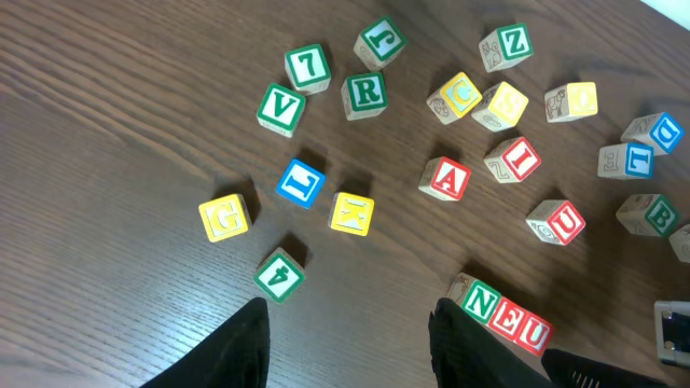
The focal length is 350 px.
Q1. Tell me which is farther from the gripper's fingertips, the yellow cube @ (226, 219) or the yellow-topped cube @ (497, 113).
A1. The yellow-topped cube.

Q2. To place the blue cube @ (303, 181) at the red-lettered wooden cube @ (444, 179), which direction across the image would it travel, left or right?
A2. Right.

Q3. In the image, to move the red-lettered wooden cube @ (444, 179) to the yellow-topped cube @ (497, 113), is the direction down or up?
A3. Up.

